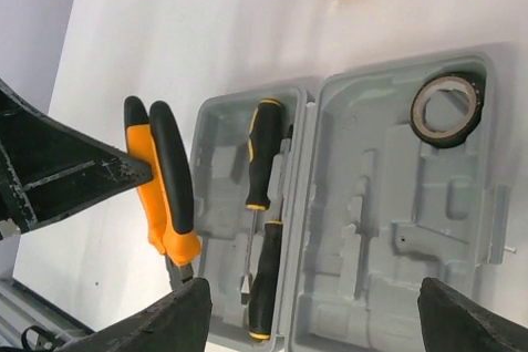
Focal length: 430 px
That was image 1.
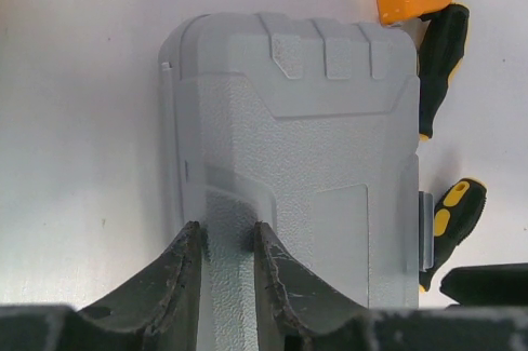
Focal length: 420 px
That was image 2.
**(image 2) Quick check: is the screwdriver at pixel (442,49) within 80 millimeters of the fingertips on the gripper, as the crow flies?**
No.

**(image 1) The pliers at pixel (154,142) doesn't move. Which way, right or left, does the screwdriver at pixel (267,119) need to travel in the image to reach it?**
Left.

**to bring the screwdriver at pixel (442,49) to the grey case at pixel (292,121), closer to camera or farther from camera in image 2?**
Closer.

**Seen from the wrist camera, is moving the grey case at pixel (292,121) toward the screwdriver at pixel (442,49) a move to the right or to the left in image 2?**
Right.

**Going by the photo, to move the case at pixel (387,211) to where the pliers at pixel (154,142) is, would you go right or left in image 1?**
Left.

